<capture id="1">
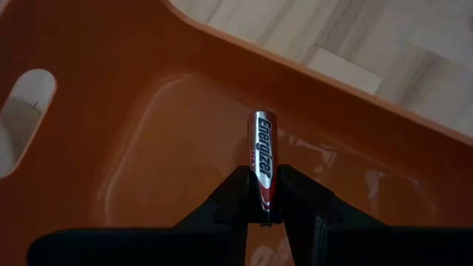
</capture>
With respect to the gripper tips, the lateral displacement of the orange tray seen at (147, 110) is 7.0 cm to the left.
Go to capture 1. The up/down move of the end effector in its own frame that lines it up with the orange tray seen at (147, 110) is 1.6 cm up.
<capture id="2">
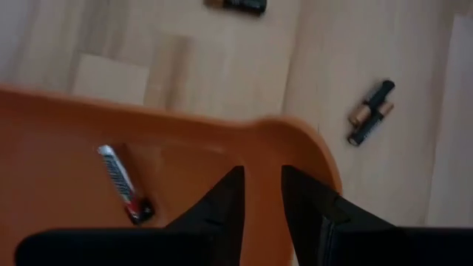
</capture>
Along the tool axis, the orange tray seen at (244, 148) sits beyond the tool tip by 4.4 cm.
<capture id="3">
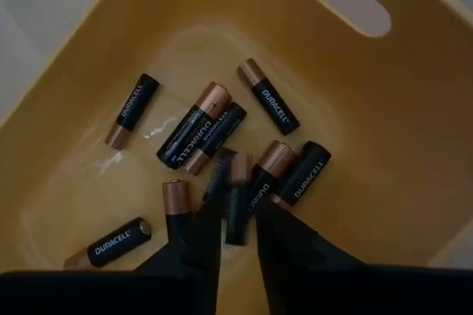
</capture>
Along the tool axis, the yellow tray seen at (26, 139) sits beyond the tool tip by 3.1 cm.
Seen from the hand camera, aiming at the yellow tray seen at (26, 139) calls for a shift up.
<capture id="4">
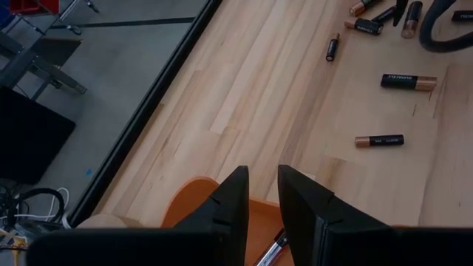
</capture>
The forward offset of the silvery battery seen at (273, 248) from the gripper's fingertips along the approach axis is 8.0 cm.
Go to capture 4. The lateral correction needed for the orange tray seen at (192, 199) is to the left.
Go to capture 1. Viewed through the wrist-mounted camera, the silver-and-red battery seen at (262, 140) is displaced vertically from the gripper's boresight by 1.8 cm up.
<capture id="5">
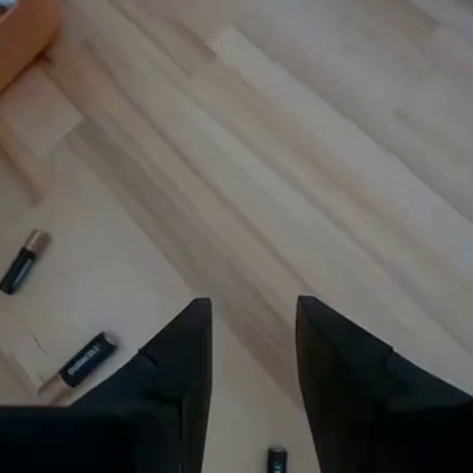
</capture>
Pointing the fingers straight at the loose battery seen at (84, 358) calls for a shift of 7.7 cm to the left and 9.1 cm down.
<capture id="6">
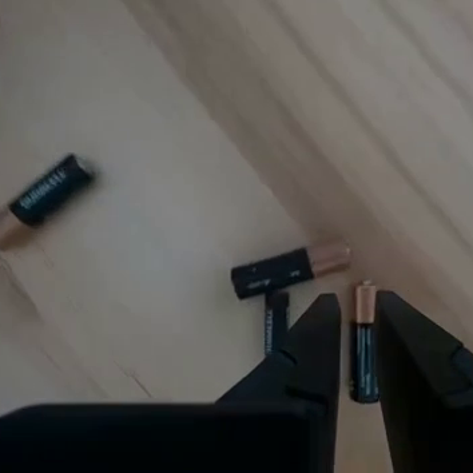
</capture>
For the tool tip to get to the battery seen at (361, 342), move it 1.3 cm to the right, 4.7 cm down and 5.4 cm forward.
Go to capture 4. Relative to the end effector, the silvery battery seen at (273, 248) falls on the right.
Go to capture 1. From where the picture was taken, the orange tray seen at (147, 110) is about 15.8 cm away.
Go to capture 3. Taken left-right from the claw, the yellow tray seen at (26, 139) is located 9.4 cm to the left.
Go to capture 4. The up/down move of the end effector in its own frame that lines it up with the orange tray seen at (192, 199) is 7.9 cm down.
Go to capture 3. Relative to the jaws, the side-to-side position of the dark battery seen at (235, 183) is 0.5 cm to the right.
